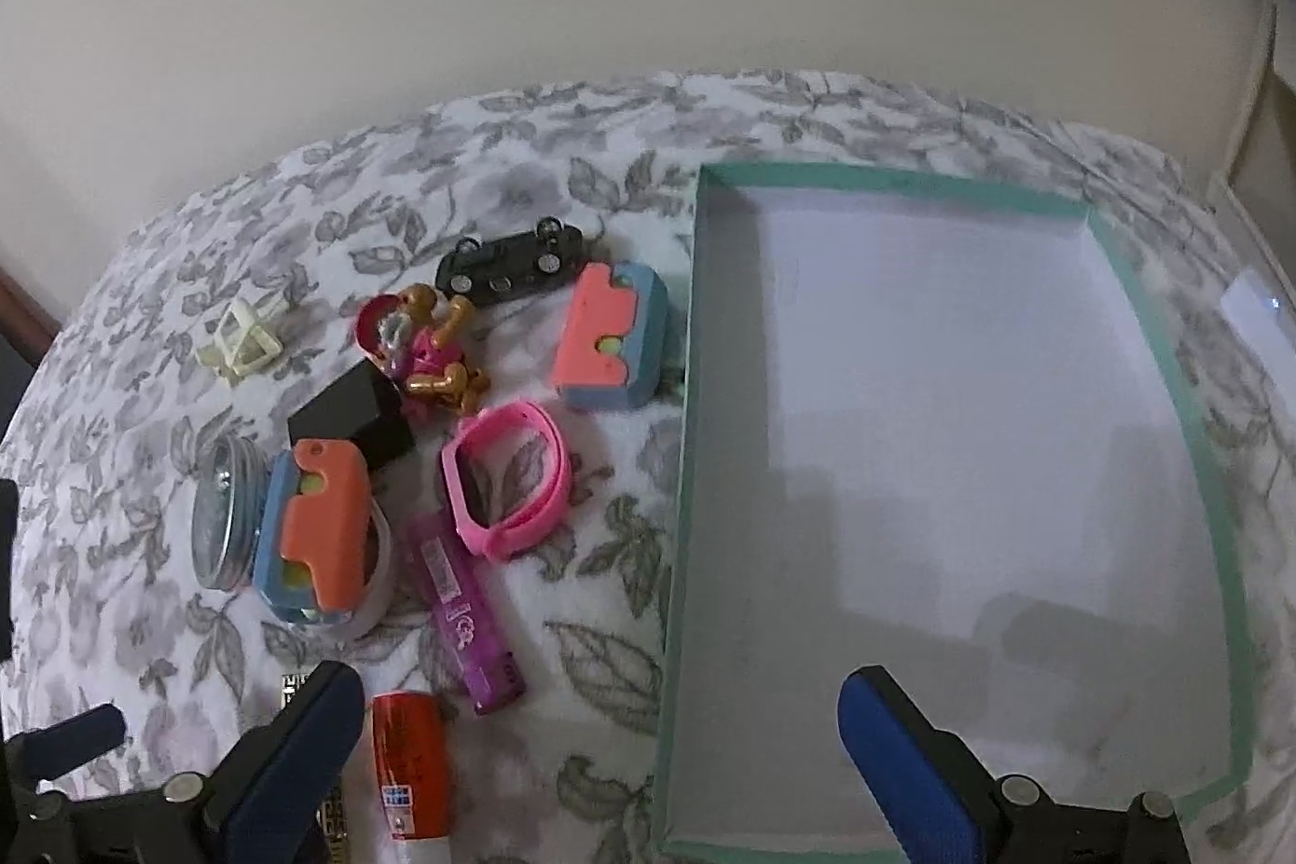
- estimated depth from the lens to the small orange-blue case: 0.226 m
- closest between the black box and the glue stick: the glue stick
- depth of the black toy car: 0.257 m
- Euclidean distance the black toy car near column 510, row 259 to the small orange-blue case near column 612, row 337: 0.076 m
